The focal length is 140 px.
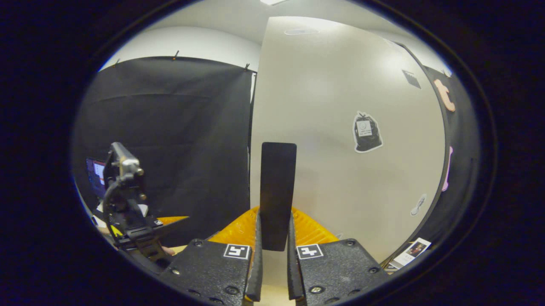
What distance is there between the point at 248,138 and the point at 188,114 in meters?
0.31

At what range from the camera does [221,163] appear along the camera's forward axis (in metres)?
0.62

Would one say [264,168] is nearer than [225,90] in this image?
Yes

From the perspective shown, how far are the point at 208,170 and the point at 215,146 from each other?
0.439 ft

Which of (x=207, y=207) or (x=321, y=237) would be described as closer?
(x=321, y=237)

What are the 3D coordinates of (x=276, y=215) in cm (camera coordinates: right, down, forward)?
(0.2, 6.2, 11.7)

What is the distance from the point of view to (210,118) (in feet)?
1.90

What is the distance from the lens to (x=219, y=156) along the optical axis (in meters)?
0.63

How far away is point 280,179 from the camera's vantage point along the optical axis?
11.4 cm

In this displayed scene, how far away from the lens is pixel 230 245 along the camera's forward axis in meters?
0.06

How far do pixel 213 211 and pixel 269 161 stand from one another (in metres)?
0.62

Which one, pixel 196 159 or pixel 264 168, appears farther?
pixel 196 159

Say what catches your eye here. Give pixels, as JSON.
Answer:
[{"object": "pale cabinet door", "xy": [340, 170]}]

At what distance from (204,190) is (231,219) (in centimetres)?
22.9

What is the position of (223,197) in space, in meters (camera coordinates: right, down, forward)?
(-0.248, 0.232, 0.612)

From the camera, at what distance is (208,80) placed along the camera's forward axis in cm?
50.6

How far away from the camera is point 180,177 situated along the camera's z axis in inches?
19.42

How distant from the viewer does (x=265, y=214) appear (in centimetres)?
11.8
